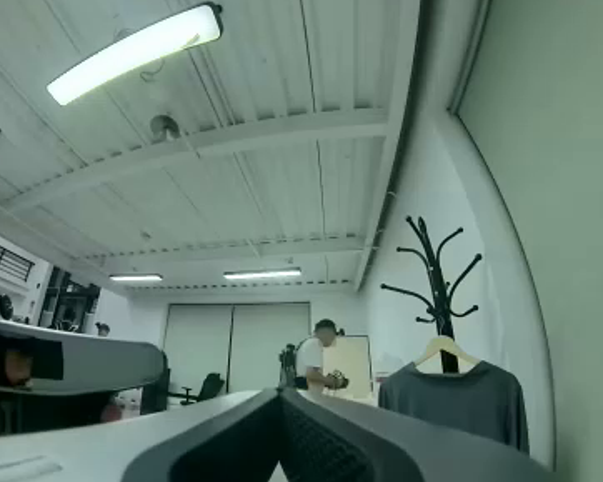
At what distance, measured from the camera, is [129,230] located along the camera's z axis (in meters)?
3.382

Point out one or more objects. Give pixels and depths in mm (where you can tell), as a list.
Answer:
- pale hanger (435, 349)
- black branched coat rack (432, 269): 921 mm

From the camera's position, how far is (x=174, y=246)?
3.883 m

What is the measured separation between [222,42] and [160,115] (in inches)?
24.82

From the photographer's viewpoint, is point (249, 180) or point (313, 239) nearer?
point (249, 180)

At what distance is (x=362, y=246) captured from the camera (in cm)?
368.3

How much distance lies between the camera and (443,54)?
1.160 meters

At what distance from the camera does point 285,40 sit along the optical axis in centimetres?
142.5

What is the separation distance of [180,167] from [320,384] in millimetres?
2488

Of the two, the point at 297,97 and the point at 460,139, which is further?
the point at 297,97

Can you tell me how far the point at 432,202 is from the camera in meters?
1.602

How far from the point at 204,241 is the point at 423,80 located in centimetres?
343.1

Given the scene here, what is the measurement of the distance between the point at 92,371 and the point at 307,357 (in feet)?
7.399

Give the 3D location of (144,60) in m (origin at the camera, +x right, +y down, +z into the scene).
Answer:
(-0.849, -1.017, 1.102)

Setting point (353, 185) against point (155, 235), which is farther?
point (155, 235)

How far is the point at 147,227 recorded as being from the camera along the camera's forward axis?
3.355 metres

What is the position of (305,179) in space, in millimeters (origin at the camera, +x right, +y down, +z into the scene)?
(45, -650, 2626)

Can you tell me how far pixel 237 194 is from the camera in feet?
9.209
